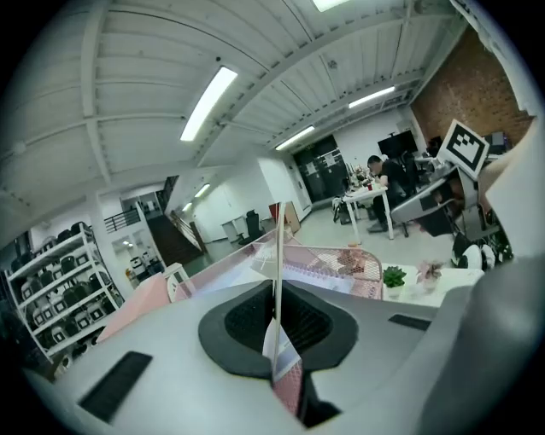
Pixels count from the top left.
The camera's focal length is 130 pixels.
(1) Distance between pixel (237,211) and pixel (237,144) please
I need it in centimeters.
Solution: 210.5 cm
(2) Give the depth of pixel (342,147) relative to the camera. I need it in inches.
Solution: 155.5 in
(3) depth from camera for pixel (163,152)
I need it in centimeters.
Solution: 189.6 cm
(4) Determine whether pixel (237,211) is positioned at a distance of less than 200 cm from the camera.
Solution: no
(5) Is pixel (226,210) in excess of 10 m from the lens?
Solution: no
